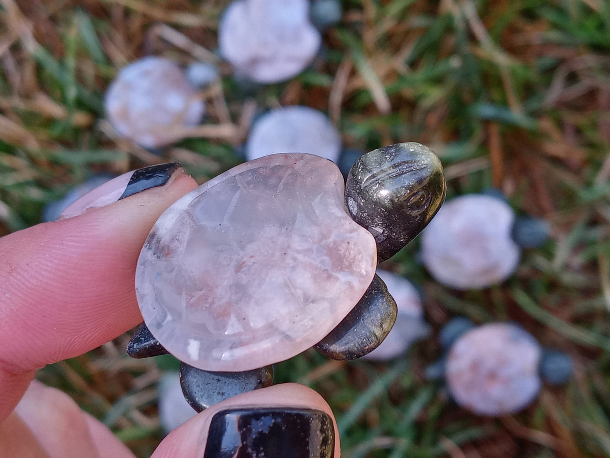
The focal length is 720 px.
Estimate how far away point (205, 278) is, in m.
0.08
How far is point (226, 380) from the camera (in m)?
0.09
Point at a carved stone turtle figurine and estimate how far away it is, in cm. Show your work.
Location: (279, 265)
Endpoints: (130, 353), (440, 167)
Apparent size = √((440 - 130)² + (353 - 167)²) = 362 px
Actual size ≈ 4.1 cm
Distance from the camera = focal length · actual size / apparent size = 720 · 4.1 / 362 = 8.2 cm
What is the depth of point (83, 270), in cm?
9.3
